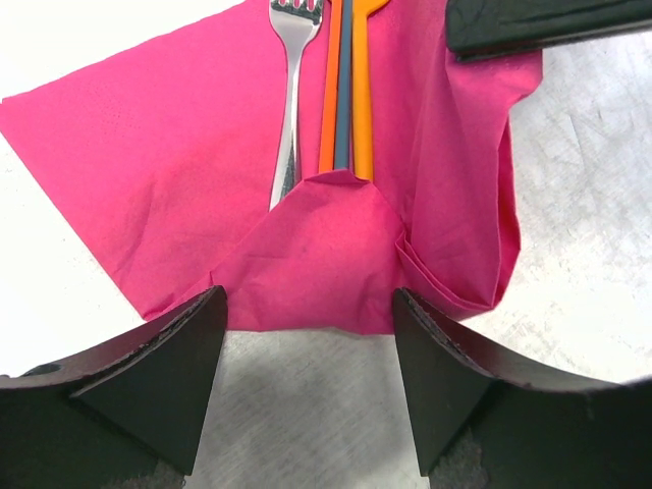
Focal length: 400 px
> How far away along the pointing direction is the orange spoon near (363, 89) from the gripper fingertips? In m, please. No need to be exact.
Roughly 0.09 m
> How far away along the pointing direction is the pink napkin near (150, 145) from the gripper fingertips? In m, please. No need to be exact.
Roughly 0.05 m
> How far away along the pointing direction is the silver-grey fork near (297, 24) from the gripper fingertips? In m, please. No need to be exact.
Roughly 0.12 m
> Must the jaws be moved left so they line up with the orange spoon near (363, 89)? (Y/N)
N
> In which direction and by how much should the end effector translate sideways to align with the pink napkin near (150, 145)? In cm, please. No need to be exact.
Left by 7 cm
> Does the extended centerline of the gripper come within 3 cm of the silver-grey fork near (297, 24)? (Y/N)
N
